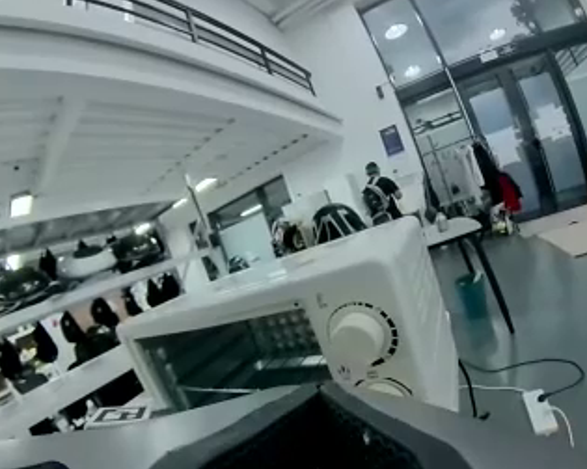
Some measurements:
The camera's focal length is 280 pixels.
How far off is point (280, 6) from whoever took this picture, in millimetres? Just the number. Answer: 4094
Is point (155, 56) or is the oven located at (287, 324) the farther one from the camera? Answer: point (155, 56)
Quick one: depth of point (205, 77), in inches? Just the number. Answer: 86.8
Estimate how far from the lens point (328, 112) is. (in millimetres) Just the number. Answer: 4007
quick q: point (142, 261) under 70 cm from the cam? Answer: No
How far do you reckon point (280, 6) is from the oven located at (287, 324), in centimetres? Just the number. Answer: 537.6
